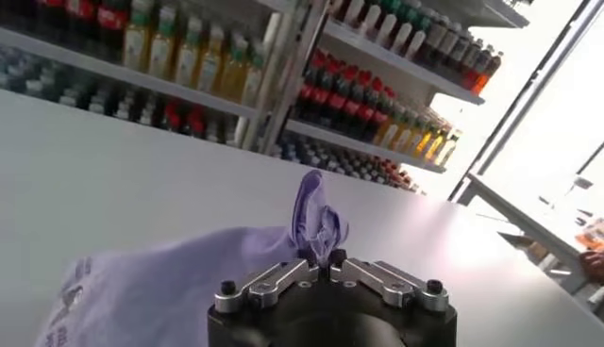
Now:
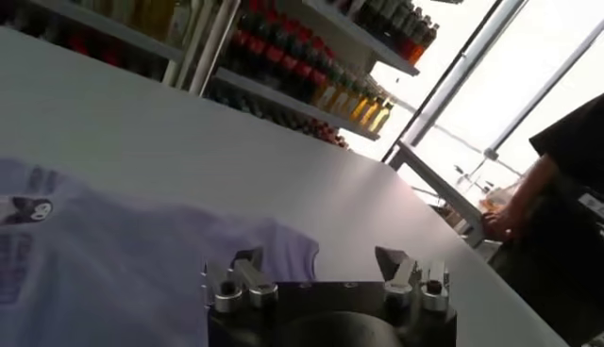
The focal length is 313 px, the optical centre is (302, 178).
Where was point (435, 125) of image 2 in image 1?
[506, 149]
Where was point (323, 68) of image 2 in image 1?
[384, 108]
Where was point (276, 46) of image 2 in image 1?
[338, 94]
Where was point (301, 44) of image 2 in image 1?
[362, 89]
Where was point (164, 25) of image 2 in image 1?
[240, 89]
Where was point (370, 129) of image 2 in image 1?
[436, 163]
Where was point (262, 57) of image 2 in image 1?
[326, 105]
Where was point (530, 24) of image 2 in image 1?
out of view
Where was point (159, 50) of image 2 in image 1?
[235, 111]
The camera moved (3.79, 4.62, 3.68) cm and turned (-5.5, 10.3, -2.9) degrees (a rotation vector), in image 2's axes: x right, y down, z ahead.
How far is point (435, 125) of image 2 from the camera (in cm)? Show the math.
Match in image 1: (506, 149)
Lens distortion: small
With the camera's turn undone = (506, 149) rotated by (5.5, -10.3, 2.9) degrees = (437, 131)
Shift in y = 131 - 125 = 6 px, too small to triangulate
Depth: about 276.9 cm
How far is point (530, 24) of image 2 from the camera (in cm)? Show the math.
Match in image 1: out of view, so can't triangulate
Depth: about 243.1 cm
